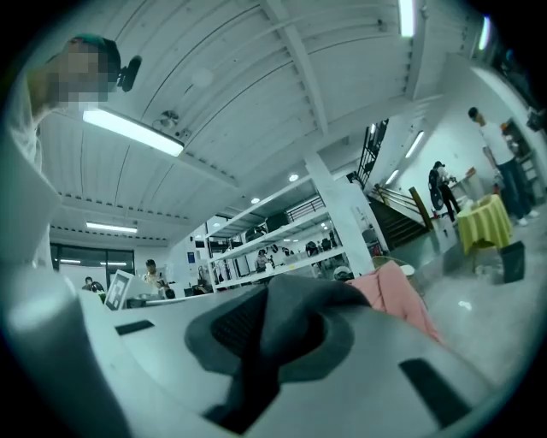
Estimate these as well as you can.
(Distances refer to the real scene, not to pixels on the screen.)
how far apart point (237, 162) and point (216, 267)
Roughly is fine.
504 cm

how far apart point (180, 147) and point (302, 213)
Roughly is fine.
587 cm

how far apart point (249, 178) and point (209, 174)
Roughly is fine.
79 cm

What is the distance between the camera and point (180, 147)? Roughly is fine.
115 cm

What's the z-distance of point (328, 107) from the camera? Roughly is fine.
153 cm

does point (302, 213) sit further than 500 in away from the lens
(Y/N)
N

